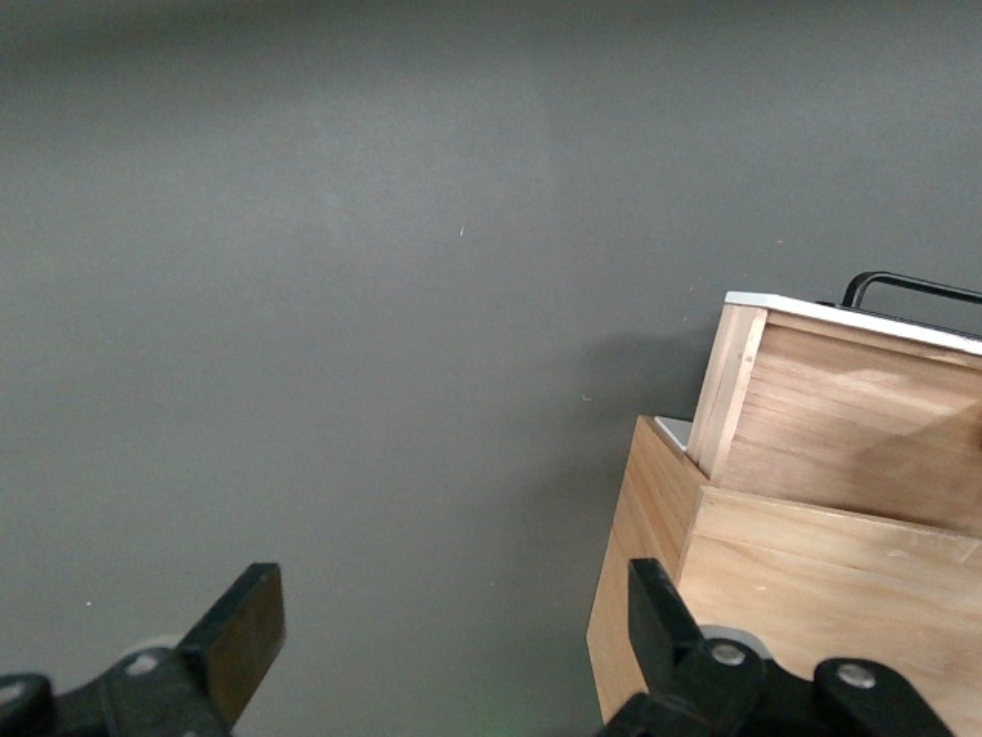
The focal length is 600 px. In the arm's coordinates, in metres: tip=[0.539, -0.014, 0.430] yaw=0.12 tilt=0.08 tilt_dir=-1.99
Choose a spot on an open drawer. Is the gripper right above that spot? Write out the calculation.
Open drawer: pixel (843, 430)
Going straight down, the gripper lands at: (502, 370)
Offset right in the picture: about 0.272 m
Offset up in the picture: about -0.035 m
Picture right, in the arm's axes = (cos(yaw), sin(yaw)) = (cos(0.12), sin(0.12)) = (0.993, 0.120)
Picture up, in the arm's axes = (-sin(yaw), cos(yaw)) = (-0.120, 0.993)
Move = offset right * picture right + offset up * picture up = 0.272 * (0.993, 0.120) + (-0.035) * (-0.120, 0.993) = (0.274, -0.002) m
Goal = tip + move = (0.539, -0.014) + (0.274, -0.002) = (0.813, -0.016) m
Length of the move = sqrt(0.274^2 + (-0.002)^2) = 0.274 m
Lined up (within 0.02 m)? 0.274 >= 0.02, so no
